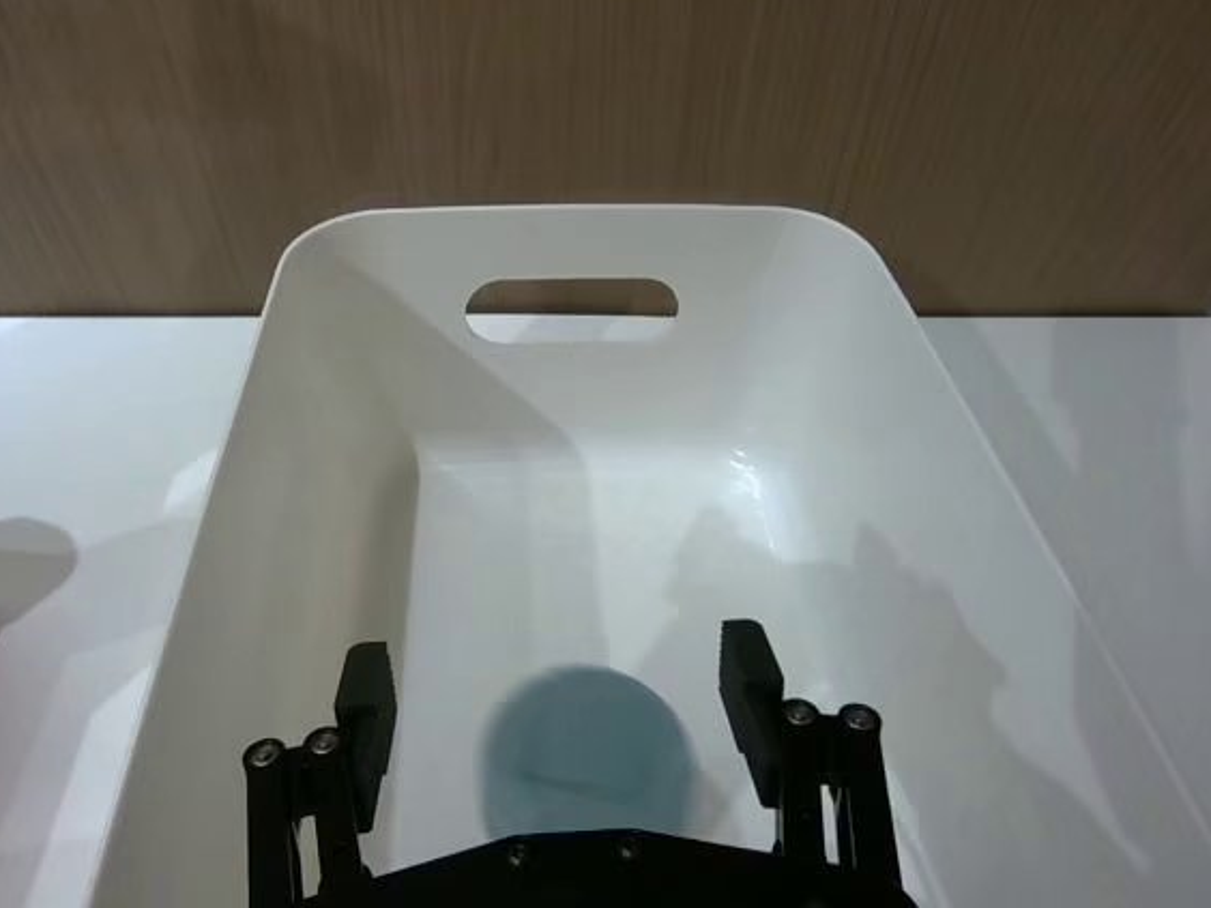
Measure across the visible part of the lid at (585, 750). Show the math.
Actual size ≈ 6.9 cm
Edge pixels: (484, 754), (690, 746)
Size in pixels = sqrt((690 - 484)^2 + (754 - 746)^2) = 206 px
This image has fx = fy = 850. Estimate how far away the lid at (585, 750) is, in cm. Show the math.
Depth = focal length * actual size / size in pixels = 850 * 6.9 / 206 = 28.5 cm
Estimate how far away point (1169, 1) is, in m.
0.331
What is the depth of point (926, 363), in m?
0.244
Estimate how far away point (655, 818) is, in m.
0.267
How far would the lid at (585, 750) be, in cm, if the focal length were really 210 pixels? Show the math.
Depth = focal length * actual size / size in pixels = 210 * 6.9 / 206 = 7.0 cm
